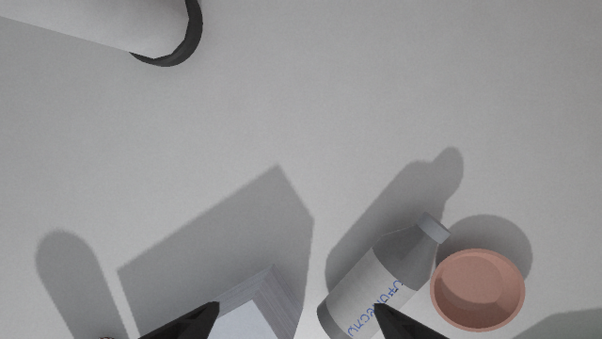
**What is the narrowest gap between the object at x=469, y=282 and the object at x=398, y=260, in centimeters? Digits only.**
0.7

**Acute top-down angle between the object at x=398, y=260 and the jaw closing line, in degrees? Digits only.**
53

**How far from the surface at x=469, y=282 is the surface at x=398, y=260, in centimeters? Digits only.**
10.0

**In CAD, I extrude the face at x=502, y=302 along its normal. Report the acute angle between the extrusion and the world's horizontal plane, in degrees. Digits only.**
40

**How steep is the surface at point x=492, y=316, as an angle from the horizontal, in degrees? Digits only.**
57

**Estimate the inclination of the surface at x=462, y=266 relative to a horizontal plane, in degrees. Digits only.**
0

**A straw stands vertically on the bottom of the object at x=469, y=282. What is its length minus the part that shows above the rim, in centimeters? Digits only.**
1.6

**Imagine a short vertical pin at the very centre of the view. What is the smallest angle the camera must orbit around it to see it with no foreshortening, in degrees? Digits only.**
77

